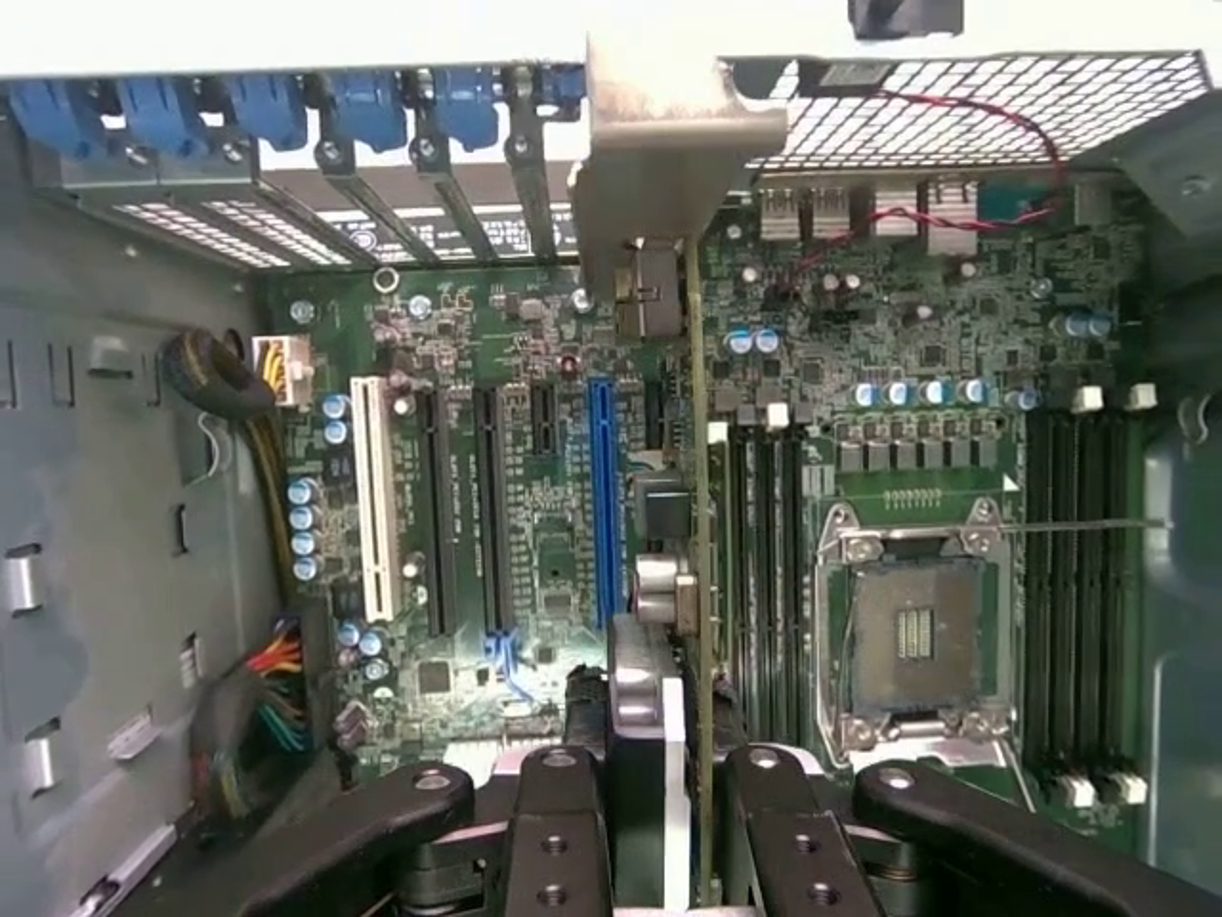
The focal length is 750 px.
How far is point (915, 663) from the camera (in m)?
0.28
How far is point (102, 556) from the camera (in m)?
0.18
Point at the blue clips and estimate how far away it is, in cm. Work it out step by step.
Location: (289, 104)
Endpoints: (233, 111), (306, 111)
Size in pixels = 306 − 233 = 73 px
Physical size ≈ 1.4 cm
Distance from the camera = focal length × physical size / size in pixels = 750 × 1.4 / 73 = 14.4 cm
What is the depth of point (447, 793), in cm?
9.5
